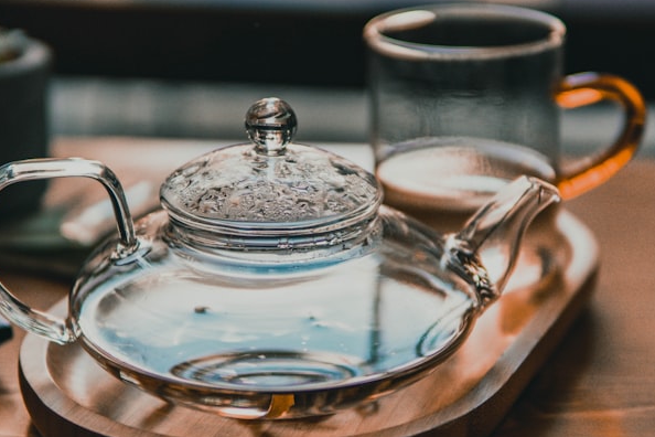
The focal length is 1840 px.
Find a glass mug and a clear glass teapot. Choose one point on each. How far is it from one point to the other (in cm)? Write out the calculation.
Glass mug: at (480, 108), depth ≈ 74.5 cm
Clear glass teapot: at (269, 275), depth ≈ 61.9 cm
Gap in the image plane ≈ 10.2 cm
Depth gap = 74.5 - 61.9 = 12.6 cm
Distance = √(gap in the image plane² + depth gap²) = √(10.2² + 12.6²) = 16.2 cm
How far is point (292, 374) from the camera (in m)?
0.60
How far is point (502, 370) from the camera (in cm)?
65.9
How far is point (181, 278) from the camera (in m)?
0.62
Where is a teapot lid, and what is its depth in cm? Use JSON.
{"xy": [270, 185], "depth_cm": 62.4}
